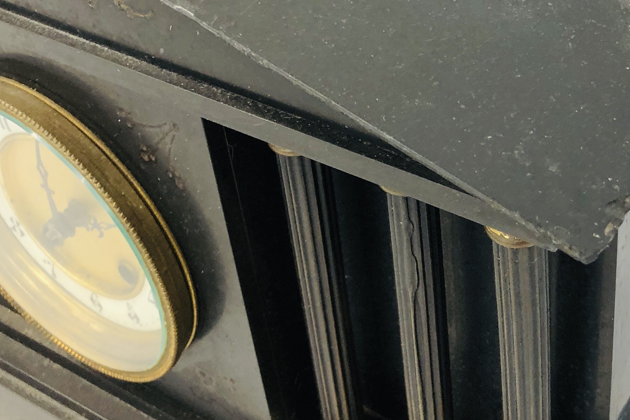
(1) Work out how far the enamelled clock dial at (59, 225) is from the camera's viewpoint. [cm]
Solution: Approximately 58.4 cm.
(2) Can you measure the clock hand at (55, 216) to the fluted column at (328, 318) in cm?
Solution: Approximately 11.6 cm.
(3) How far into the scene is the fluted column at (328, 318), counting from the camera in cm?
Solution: Approximately 55.6 cm.
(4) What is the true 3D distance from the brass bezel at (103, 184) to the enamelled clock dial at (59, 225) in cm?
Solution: Approximately 5.4 cm.
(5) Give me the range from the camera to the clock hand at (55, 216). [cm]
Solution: Approximately 58.2 cm.
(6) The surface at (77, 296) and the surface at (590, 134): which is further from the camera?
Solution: The surface at (77, 296).
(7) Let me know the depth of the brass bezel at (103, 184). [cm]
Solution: Approximately 54.2 cm.
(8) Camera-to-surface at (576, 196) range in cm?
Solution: Approximately 44.6 cm.
